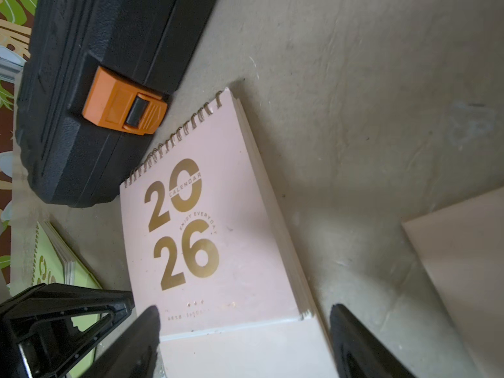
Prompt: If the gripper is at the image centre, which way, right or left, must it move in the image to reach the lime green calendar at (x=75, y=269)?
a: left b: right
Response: a

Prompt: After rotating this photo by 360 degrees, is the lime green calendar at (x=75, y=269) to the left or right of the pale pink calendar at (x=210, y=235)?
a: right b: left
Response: b

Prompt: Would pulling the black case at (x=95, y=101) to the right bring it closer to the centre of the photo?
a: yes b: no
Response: a

